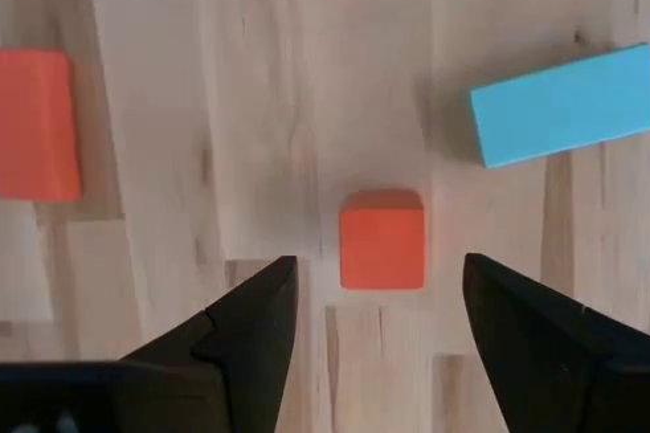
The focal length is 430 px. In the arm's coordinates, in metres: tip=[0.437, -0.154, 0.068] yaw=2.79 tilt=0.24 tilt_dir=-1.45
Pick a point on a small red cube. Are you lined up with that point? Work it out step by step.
Small red cube: at (380, 240)
Where the gripper would land: (390, 234)
Offset right in the picture ~ -0.003 m
Offset up in the picture ~ -0.002 m
Picture right, in the arm's axes = (cos(yaw), sin(yaw)) = (cos(2.79), sin(2.79)) = (-0.939, 0.344)
Picture up, in the arm's axes = (-sin(yaw), cos(yaw)) = (-0.344, -0.939)
Move = offset right * picture right + offset up * picture up = -0.003 * (-0.939, 0.344) + (-0.002) * (-0.344, -0.939) = (0.004, 0.001) m
Target = tip + move = (0.437, -0.154) + (0.004, 0.001) = (0.441, -0.153) m
Length of the move = sqrt(0.004**2 + 0.001**2) = 0.004 m
Lined up (within 0.02 m)? 0.004 < 0.02, so yes
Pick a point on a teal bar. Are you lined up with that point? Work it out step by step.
Teal bar: at (564, 88)
Where the gripper would land: (390, 234)
Offset right in the picture ~ 0.059 m
Offset up in the picture ~ 0.050 m
Picture right, in the arm's axes = (cos(yaw), sin(yaw)) = (cos(2.79), sin(2.79)) = (-0.939, 0.344)
Picture up, in the arm's axes = (-sin(yaw), cos(yaw)) = (-0.344, -0.939)
Move = offset right * picture right + offset up * picture up = 0.059 * (-0.939, 0.344) + 0.050 * (-0.344, -0.939) = (-0.073, -0.027) m
Target = tip + move = (0.437, -0.154) + (-0.073, -0.027) = (0.364, -0.181) m
Length of the move = sqrt((-0.073)**2 + (-0.027)**2) = 0.078 m
Lined up (within 0.02 m)? 0.078 >= 0.02, so no
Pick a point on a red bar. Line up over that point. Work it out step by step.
Red bar: at (28, 121)
Where the gripper would land: (390, 234)
Offset right in the picture ~ -0.145 m
Offset up in the picture ~ 0.039 m
Picture right, in the arm's axes = (cos(yaw), sin(yaw)) = (cos(2.79), sin(2.79)) = (-0.939, 0.344)
Picture up, in the arm's axes = (-sin(yaw), cos(yaw)) = (-0.344, -0.939)
Move = offset right * picture right + offset up * picture up = -0.145 * (-0.939, 0.344) + 0.039 * (-0.344, -0.939) = (0.123, -0.087) m
Target = tip + move = (0.437, -0.154) + (0.123, -0.087) = (0.560, -0.241) m
Length of the move = sqrt(0.123**2 + (-0.087)**2) = 0.151 m
Lined up before moving (within 0.02 m)? 0.151 >= 0.02, so no
